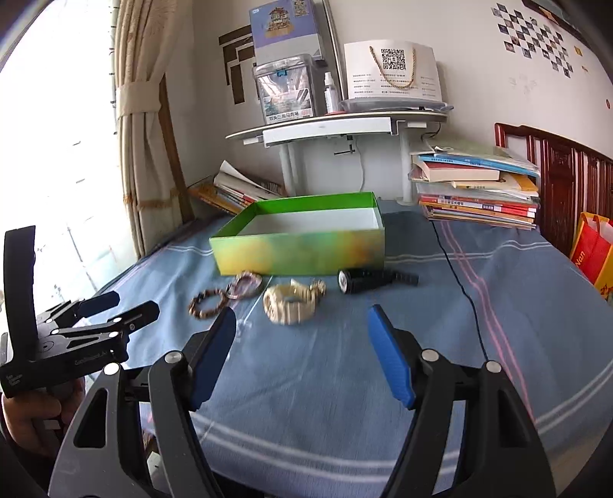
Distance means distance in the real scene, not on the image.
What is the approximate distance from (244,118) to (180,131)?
0.219 meters

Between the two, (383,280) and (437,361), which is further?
(383,280)

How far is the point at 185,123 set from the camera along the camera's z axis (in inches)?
24.50

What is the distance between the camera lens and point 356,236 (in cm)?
31.6

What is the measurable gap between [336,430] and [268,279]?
10.19 inches

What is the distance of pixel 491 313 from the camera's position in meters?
0.215

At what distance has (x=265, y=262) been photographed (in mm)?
369

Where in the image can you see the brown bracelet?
(207, 302)

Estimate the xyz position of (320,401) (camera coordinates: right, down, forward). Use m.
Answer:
(0.015, 0.136, 0.178)

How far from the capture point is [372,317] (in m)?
0.110

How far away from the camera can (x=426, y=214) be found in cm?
48.7

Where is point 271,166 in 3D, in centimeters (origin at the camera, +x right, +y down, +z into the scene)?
(-10.7, -27.4, 74.9)

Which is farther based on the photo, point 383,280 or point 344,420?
point 383,280

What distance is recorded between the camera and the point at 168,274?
435 mm

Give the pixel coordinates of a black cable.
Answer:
(459, 284)

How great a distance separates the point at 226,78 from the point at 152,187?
0.461m

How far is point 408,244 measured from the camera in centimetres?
40.4

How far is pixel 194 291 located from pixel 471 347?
0.404 m

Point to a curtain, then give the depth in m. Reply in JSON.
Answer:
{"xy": [141, 133], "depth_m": 0.441}
